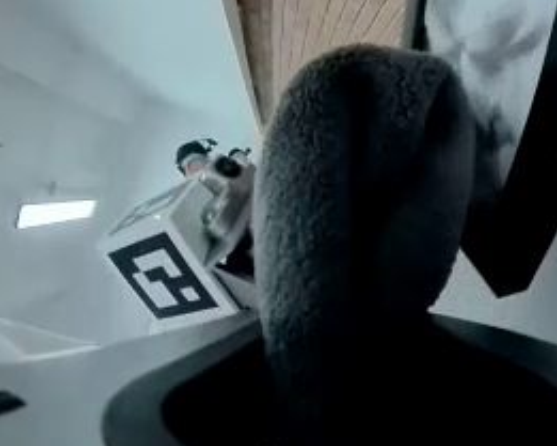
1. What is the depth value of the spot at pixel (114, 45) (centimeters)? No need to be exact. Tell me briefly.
The camera sees the spot at pixel (114, 45) at a depth of 217 centimeters.
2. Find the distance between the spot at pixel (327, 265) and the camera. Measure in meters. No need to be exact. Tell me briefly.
Looking through the camera, the spot at pixel (327, 265) is about 0.07 meters away.
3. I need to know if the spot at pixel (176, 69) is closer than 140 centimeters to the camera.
Nope
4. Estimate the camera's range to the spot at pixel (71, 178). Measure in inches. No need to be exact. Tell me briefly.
The distance from the camera to the spot at pixel (71, 178) is 129 inches.
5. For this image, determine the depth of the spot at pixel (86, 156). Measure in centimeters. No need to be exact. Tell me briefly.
Seen from the camera, the spot at pixel (86, 156) lies at a depth of 340 centimeters.
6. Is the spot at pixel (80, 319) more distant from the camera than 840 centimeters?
Nope
